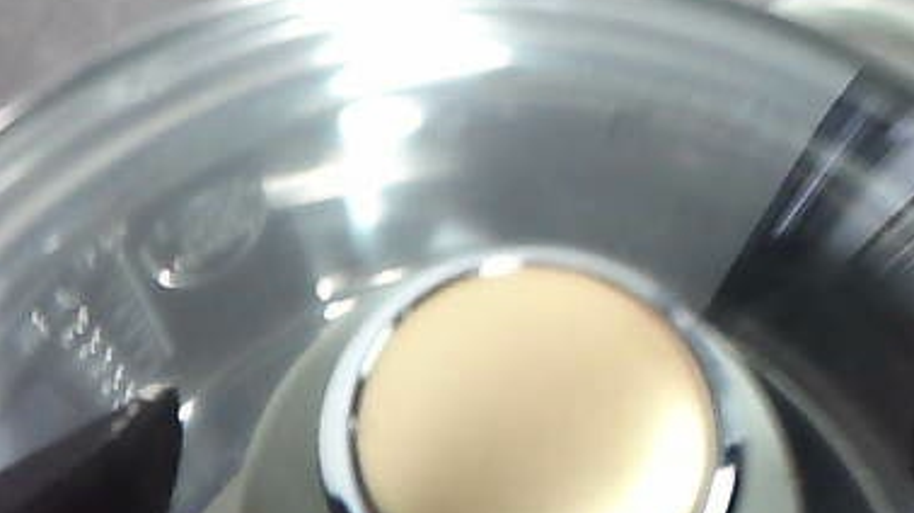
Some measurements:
left/right distance from the fingertips to the knob seen at (533, 446)
Tell me briefly. Answer: For the knob seen at (533, 446): 2 mm to the left.
